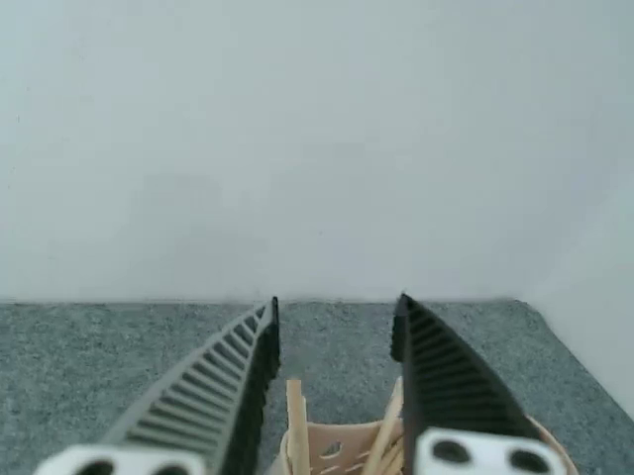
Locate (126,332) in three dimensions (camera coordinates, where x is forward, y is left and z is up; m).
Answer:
(0.416, 0.175, -0.088)

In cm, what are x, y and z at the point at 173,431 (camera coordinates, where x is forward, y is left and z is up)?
(8.1, 2.5, -3.5)

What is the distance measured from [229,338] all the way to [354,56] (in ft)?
1.045

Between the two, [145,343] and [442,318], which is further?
[442,318]

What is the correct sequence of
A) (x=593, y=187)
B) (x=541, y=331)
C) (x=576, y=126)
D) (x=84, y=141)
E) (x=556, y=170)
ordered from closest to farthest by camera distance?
(x=84, y=141)
(x=576, y=126)
(x=556, y=170)
(x=593, y=187)
(x=541, y=331)

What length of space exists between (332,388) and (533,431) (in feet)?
1.279

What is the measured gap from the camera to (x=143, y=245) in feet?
1.353

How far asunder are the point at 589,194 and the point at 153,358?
581 mm

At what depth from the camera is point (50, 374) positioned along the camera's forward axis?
1.176 ft

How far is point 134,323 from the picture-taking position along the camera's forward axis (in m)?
0.429

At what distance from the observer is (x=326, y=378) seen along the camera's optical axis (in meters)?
0.458

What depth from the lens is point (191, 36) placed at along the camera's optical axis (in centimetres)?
31.6

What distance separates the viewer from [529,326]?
682mm

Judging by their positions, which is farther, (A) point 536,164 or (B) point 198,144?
(A) point 536,164

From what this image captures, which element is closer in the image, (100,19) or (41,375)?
(100,19)

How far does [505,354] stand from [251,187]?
420 mm

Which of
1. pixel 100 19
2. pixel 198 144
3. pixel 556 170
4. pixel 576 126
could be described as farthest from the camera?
pixel 556 170

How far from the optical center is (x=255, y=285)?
494mm

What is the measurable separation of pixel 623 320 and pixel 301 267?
1.483 feet

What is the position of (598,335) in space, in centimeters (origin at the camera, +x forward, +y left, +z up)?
(63.4, -40.1, -13.8)

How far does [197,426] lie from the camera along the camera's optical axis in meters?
0.082

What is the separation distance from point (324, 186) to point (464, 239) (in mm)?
232

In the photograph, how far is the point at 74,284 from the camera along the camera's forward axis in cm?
41.0
